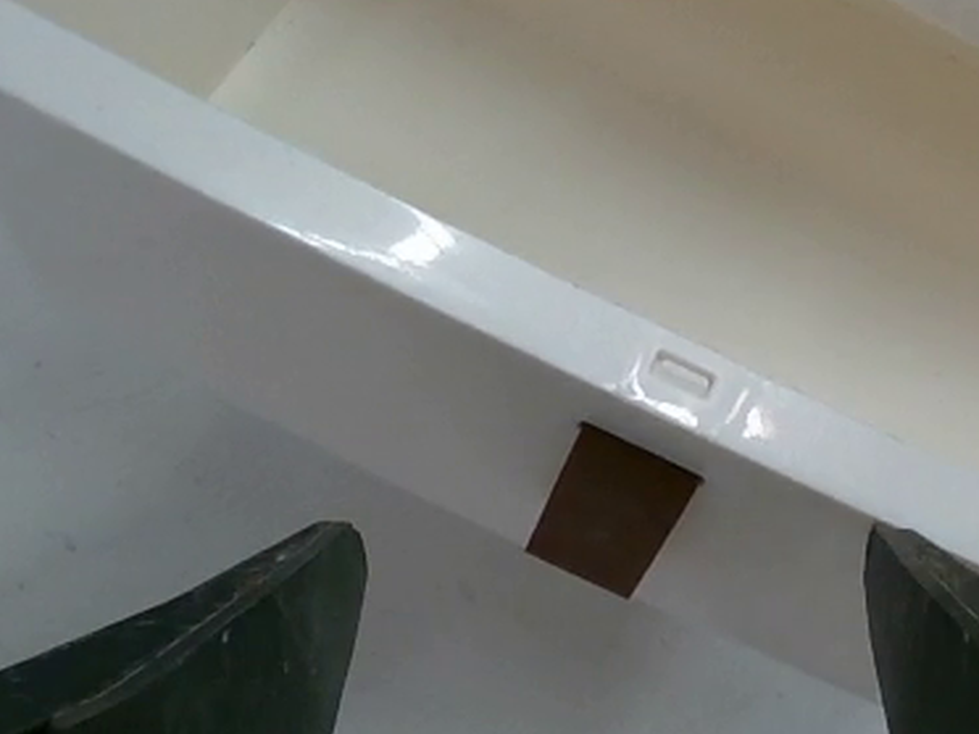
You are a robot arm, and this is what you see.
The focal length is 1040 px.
**Question:** side-to-side offset of the drawer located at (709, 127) from fingertips
Round it. Say it as you would aloud.
**Answer:** Two centimetres to the right.

